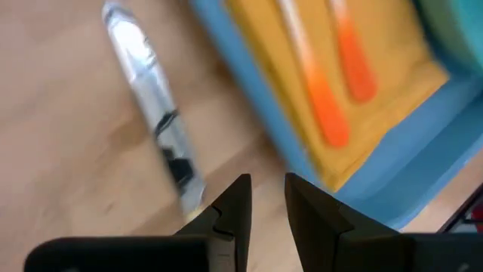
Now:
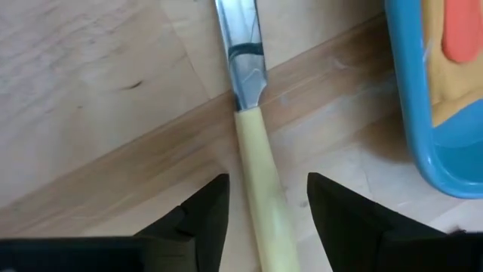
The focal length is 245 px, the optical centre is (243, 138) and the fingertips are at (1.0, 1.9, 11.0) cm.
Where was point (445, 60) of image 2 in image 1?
[325, 148]
